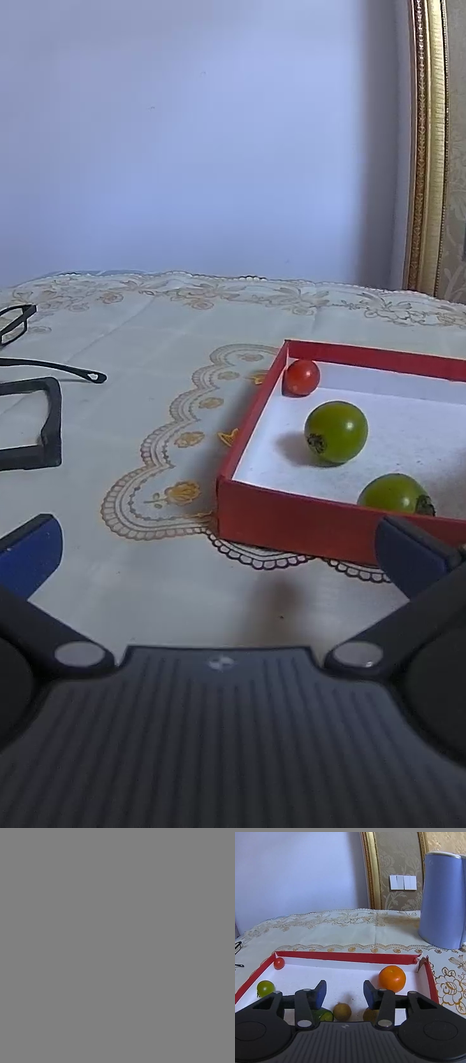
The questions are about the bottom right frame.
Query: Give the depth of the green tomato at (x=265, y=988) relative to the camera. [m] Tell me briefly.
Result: The camera is separated from the green tomato at (x=265, y=988) by 0.196 m.
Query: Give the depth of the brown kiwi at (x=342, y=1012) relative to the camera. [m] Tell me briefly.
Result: The camera is separated from the brown kiwi at (x=342, y=1012) by 0.157 m.
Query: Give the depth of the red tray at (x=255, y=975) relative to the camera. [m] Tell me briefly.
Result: The camera is separated from the red tray at (x=255, y=975) by 0.228 m.
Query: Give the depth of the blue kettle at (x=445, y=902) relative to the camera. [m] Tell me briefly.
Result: The camera is separated from the blue kettle at (x=445, y=902) by 0.236 m.
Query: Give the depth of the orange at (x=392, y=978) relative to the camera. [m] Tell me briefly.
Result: The camera is separated from the orange at (x=392, y=978) by 0.184 m.
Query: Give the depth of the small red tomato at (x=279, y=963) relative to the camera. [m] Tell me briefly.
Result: The camera is separated from the small red tomato at (x=279, y=963) by 0.276 m.
